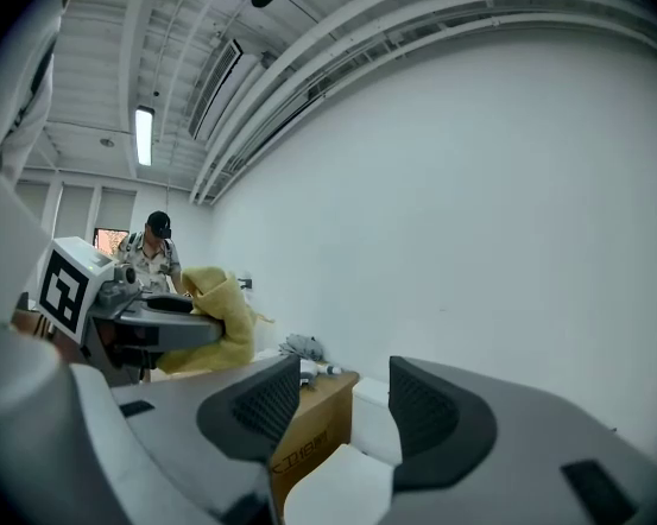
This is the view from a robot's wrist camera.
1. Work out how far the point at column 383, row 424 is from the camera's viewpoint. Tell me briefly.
Somewhere near 52.8 cm.
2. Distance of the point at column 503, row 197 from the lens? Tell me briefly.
Roughly 48.3 cm from the viewpoint.
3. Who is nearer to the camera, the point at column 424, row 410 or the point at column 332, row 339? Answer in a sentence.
The point at column 424, row 410 is the nearer one.
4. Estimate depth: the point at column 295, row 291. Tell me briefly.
Approximately 126.2 cm.
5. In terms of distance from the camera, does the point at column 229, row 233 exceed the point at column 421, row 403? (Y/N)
Y.
